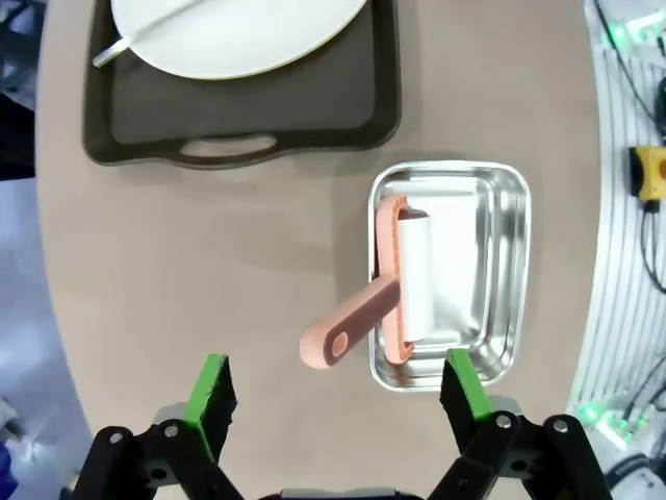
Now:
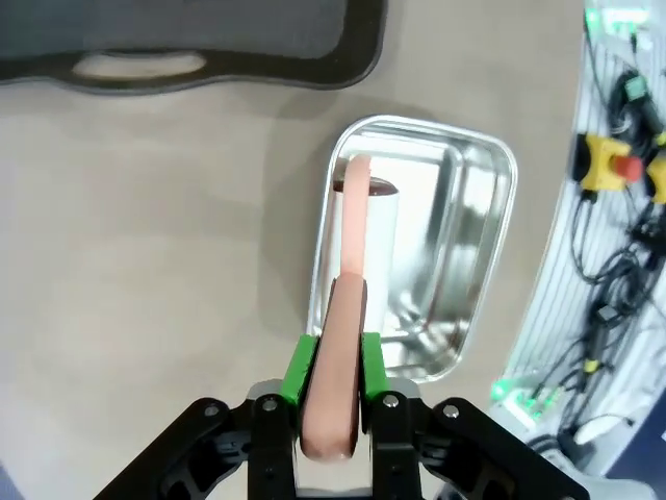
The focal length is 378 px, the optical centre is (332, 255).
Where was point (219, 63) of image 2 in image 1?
[285, 140]
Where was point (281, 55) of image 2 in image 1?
[332, 128]
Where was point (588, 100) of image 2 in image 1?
[633, 114]
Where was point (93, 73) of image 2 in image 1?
[195, 154]
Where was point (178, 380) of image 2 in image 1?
[274, 394]
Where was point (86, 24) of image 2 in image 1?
[184, 118]
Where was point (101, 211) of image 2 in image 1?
[210, 256]
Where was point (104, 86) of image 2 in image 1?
[204, 164]
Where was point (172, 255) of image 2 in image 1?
[267, 288]
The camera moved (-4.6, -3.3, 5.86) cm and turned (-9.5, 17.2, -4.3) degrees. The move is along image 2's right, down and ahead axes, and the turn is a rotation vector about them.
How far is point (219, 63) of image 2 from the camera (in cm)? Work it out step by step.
Same point in image 1: (285, 140)
Lens distortion: too large to triangulate
Depth by eye ≈ 19.7 cm
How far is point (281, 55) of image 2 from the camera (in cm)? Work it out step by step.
Same point in image 1: (332, 128)
Lens distortion: too large to triangulate
Depth by eye ≈ 21.4 cm
